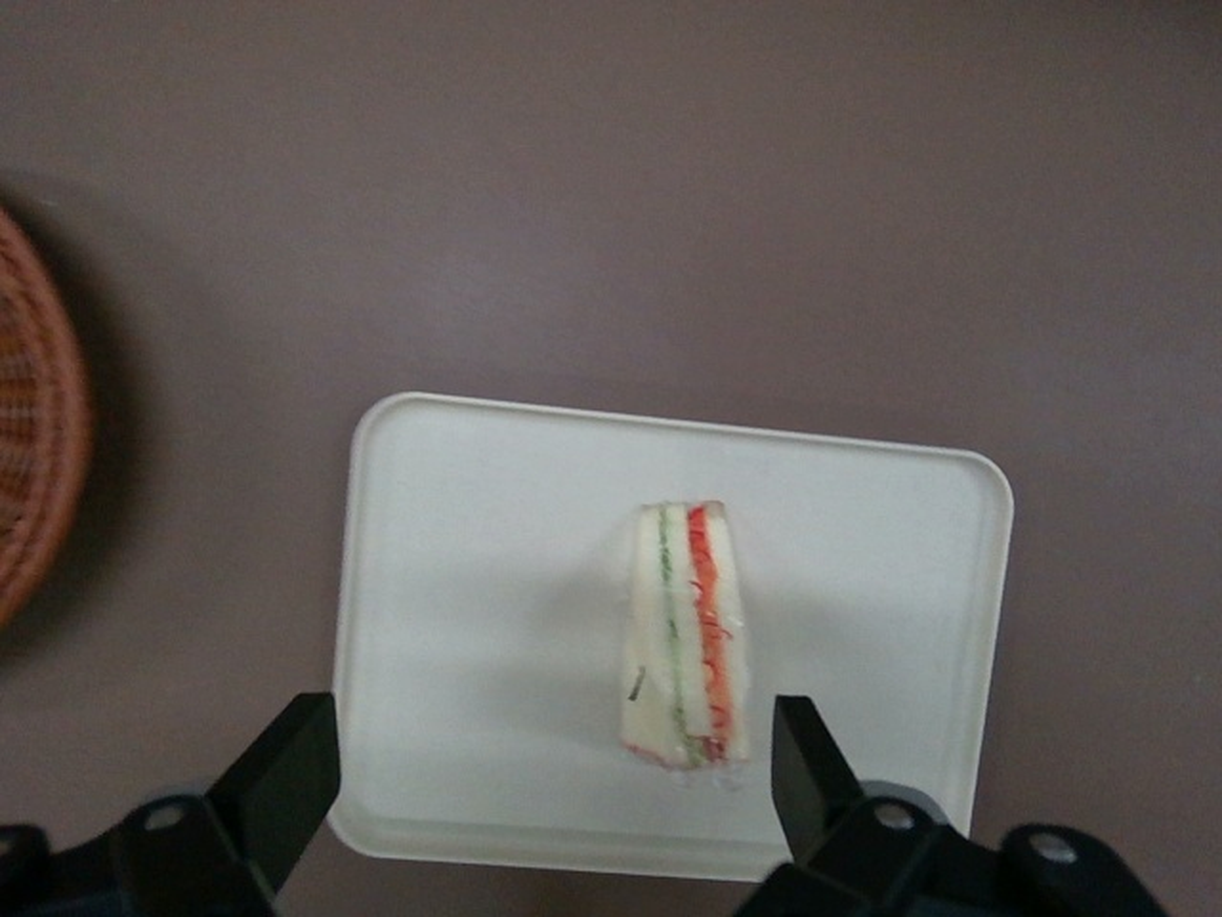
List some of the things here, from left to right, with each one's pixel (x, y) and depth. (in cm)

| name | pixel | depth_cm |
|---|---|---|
| brown wicker basket | [44, 411] | 35.0 |
| white tray | [487, 545] | 42.0 |
| wrapped sandwich | [684, 658] | 36.0 |

